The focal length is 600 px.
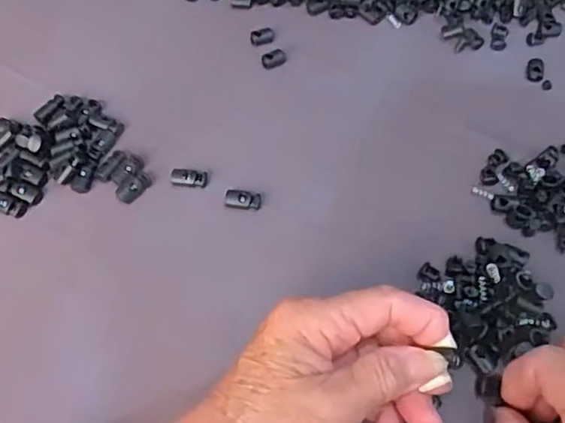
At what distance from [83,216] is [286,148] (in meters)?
0.128

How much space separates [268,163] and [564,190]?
6.96 inches

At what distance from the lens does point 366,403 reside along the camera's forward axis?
24.6 centimetres

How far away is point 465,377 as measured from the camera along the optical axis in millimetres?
306

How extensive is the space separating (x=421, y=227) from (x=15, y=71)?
11.22 inches

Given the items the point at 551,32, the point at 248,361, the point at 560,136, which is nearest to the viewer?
the point at 248,361

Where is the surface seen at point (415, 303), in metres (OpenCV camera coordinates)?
(0.059, 0.041, 0.264)

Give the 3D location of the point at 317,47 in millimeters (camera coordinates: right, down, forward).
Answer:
(24, -113, 413)

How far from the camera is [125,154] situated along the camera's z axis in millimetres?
364

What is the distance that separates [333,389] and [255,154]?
172mm

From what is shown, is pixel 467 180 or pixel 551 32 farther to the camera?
pixel 551 32

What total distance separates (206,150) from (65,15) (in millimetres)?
163

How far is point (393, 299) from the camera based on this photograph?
261 mm

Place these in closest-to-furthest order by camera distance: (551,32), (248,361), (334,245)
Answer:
(248,361), (334,245), (551,32)

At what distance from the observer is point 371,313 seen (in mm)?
257

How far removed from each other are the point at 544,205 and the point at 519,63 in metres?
0.115

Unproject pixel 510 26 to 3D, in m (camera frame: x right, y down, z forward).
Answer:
(0.162, -0.132, 0.426)

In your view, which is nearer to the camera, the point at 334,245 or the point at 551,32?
the point at 334,245

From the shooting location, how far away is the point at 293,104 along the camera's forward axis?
0.390 meters

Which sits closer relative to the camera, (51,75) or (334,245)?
(334,245)

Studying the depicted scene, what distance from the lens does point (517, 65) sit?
0.409m

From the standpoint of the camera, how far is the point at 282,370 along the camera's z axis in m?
0.241

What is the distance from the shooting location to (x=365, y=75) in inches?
15.86
